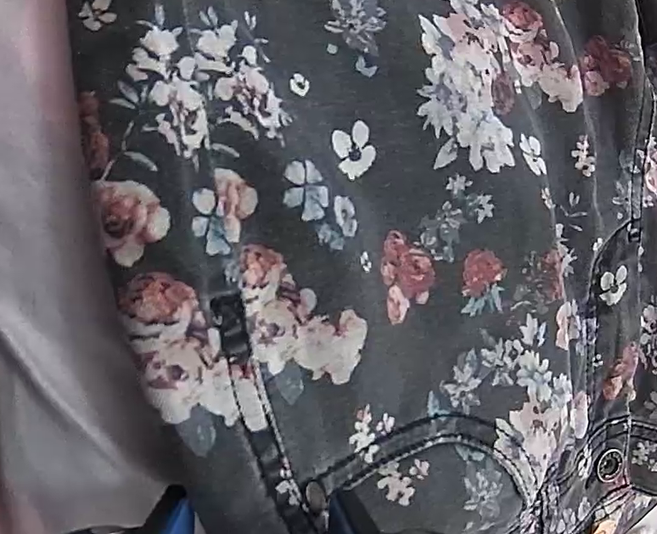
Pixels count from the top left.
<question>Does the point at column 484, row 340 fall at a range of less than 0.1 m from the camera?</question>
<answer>no</answer>
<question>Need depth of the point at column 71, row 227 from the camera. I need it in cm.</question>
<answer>14.9</answer>
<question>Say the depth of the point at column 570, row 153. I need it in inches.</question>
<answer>9.6</answer>
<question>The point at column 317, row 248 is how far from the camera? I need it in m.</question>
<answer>0.170</answer>
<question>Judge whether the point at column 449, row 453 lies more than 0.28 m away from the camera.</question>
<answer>no</answer>
